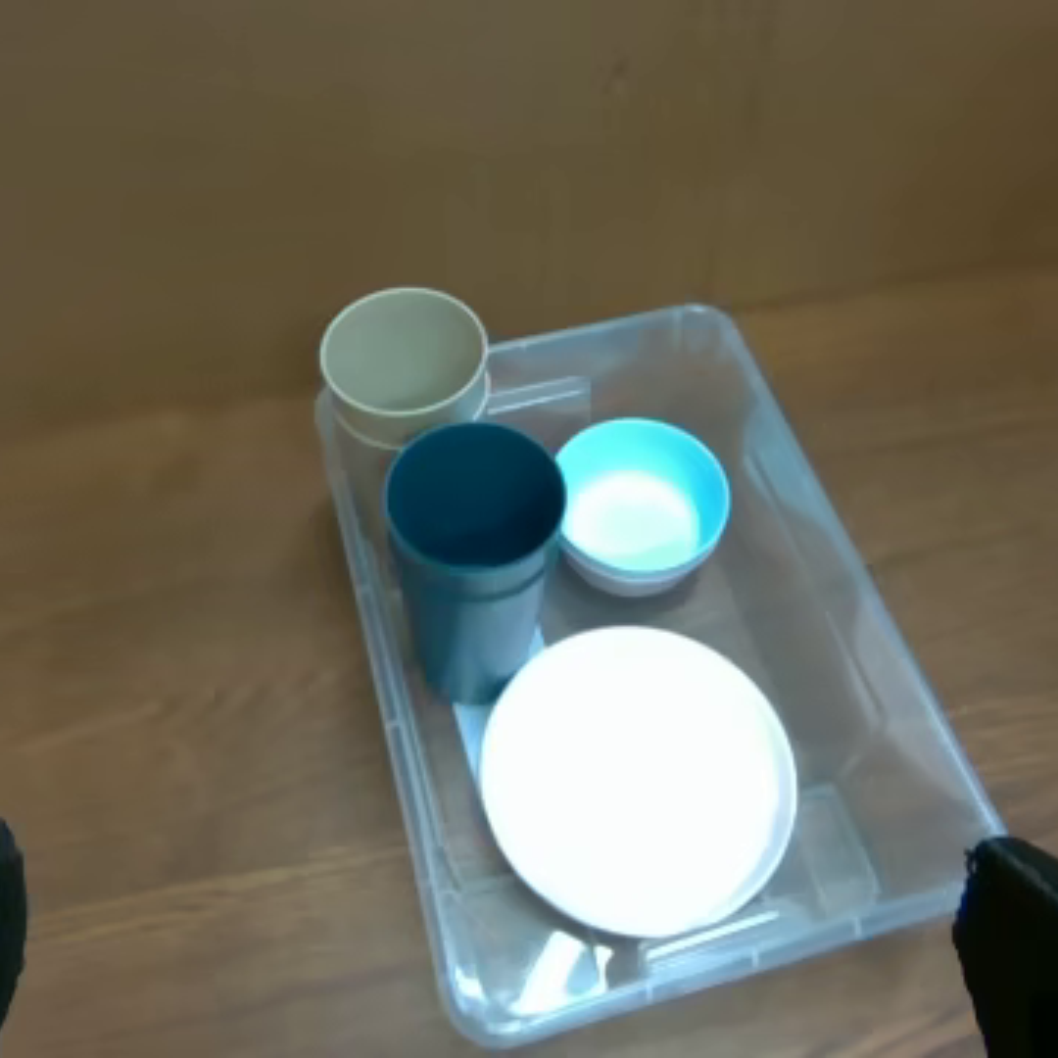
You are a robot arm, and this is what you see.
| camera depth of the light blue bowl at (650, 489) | 26.7 inches |
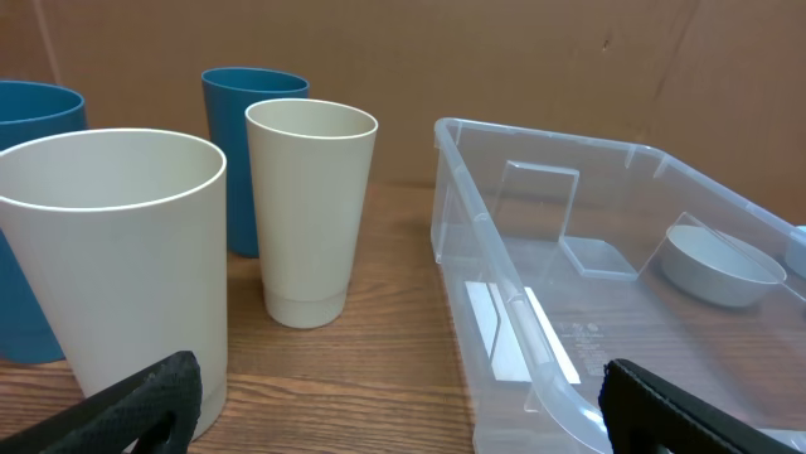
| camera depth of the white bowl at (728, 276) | 14.9 inches |
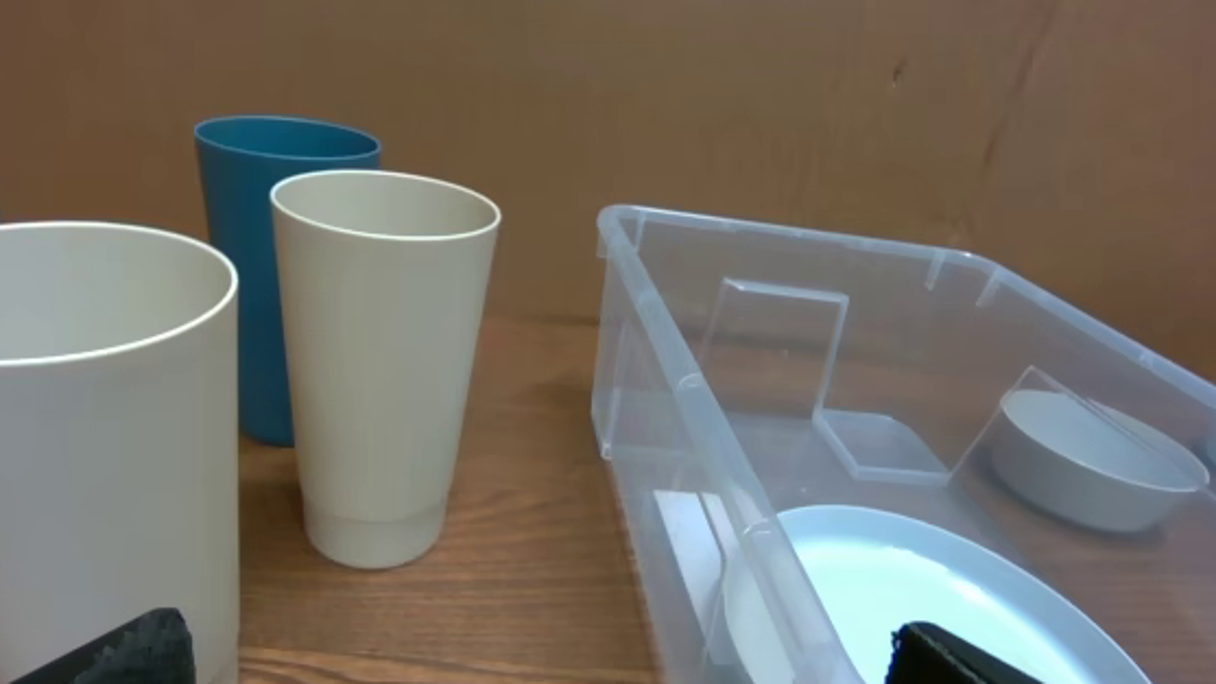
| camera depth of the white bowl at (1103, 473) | 14.9 inches |
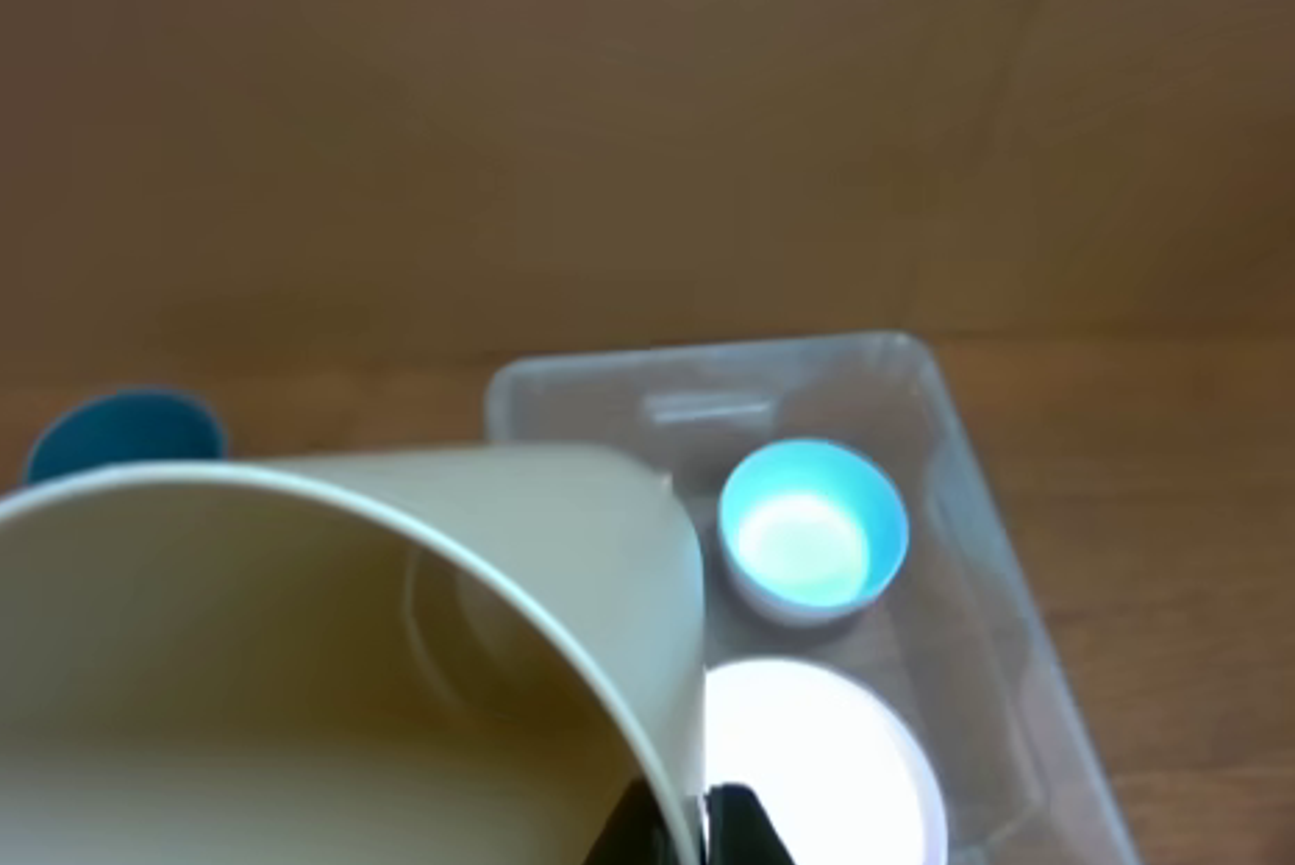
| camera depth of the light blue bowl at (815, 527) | 24.3 inches |
